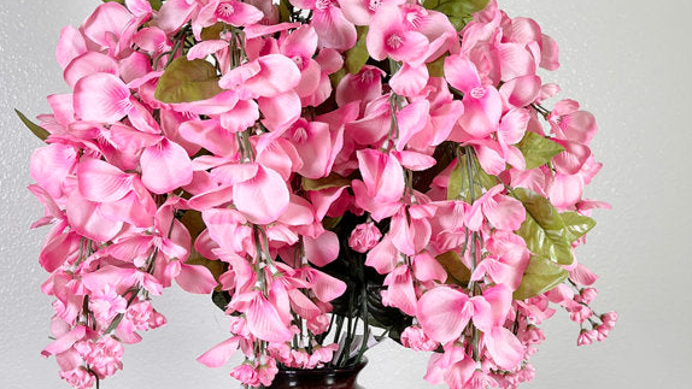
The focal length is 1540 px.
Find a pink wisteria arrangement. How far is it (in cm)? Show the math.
Location: (311, 168)
Opposite edges: (56, 95), (591, 273)
Span in the image = √((591 − 56)² + (273 − 95)²) = 564 px
True span ≈ 35.5 cm
Depth = focal length × true span ÷ span in the image = 1540 × 35.5 ÷ 564 = 96.9 cm
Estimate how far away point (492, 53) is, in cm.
100.0
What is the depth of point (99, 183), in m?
0.934
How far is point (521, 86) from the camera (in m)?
1.005
